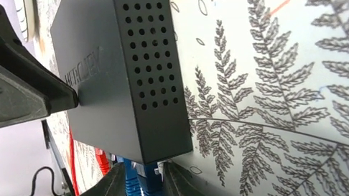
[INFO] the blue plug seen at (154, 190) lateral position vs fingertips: right by 5 millimeters
